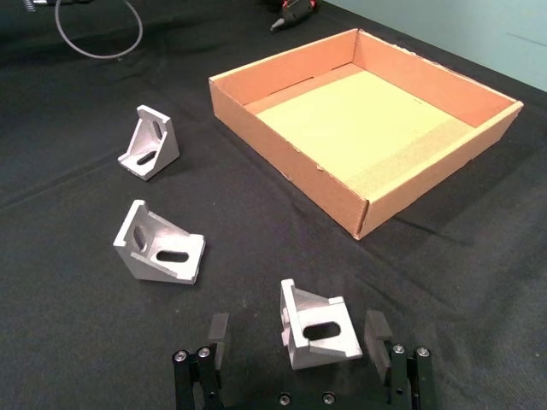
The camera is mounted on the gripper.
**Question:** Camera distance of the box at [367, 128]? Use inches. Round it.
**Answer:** I'd estimate 13 in.

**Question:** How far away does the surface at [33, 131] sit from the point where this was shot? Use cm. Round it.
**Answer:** Close to 32 cm.

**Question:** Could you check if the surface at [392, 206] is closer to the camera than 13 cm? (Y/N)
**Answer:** N

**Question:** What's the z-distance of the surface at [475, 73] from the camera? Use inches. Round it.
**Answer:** About 16 in.

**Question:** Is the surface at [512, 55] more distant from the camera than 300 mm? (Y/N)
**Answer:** Y

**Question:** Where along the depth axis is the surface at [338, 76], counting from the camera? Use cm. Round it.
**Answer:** About 39 cm.

